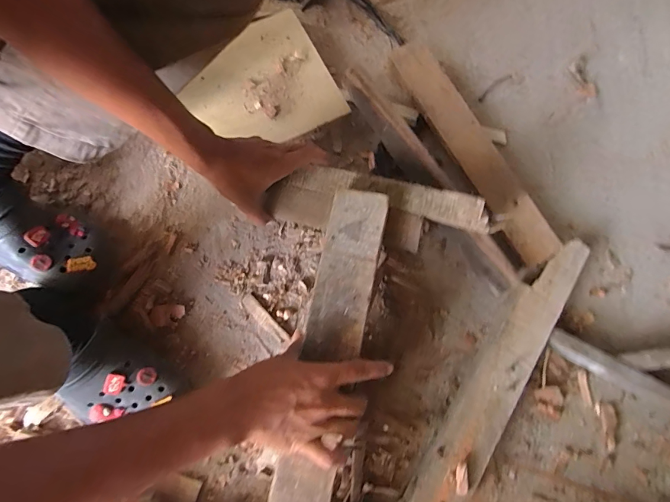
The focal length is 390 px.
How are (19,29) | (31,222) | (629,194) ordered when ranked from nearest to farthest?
(19,29) → (31,222) → (629,194)

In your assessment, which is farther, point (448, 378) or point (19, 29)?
point (448, 378)

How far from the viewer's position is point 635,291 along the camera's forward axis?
55.5cm

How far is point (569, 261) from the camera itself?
0.53 m

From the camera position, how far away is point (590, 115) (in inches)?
23.93

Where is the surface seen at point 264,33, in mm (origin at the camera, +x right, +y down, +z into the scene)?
(-109, -336, 597)

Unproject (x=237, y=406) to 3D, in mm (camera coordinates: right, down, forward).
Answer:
(-85, 135, 342)

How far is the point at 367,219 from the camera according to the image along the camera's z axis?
0.43 m

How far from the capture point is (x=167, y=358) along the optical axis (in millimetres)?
526

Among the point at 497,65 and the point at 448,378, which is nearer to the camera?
the point at 448,378

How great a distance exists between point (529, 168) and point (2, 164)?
69.0 centimetres

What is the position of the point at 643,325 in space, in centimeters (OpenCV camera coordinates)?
(42.9, 10.4, 54.4)

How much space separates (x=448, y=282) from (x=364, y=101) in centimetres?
28.2

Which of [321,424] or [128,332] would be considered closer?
[321,424]

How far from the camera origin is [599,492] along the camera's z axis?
0.50m

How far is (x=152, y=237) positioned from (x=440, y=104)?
45.5 cm

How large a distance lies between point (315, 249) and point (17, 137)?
1.212 feet

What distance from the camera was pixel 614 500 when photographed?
49.5cm

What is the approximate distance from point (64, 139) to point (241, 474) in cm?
45.9

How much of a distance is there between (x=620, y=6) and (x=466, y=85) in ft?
1.00

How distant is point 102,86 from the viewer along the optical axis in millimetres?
365

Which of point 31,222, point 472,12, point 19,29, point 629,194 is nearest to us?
point 19,29

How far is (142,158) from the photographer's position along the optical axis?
0.58m
